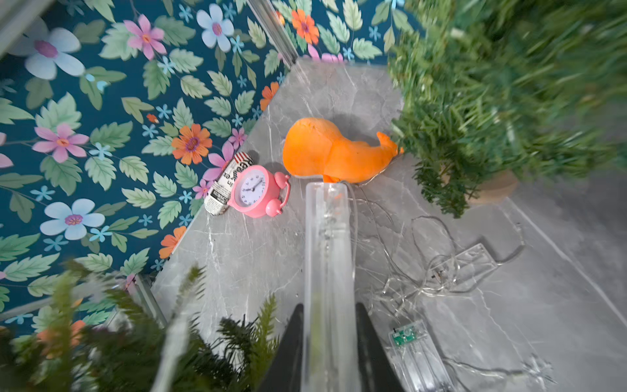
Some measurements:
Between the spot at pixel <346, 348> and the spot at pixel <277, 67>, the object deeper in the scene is the spot at pixel <277, 67>.
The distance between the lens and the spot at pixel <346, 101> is five hundred twenty millimetres.
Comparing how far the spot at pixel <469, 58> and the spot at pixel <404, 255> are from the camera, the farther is the spot at pixel <404, 255>.
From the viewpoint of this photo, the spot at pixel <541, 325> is two hundred fifty-nine millimetres away.
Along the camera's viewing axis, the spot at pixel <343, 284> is eighty-one millimetres out.
